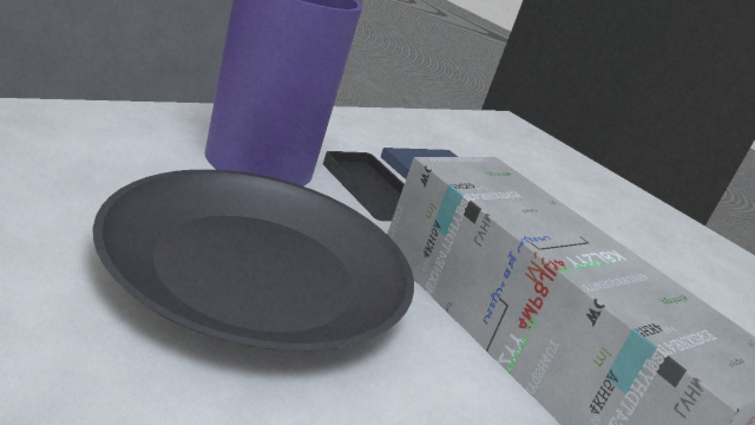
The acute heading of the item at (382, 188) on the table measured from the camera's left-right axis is 58 deg.
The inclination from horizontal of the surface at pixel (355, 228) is 34 deg.
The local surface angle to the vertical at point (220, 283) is 90 deg.
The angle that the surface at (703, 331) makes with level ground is 0 deg.
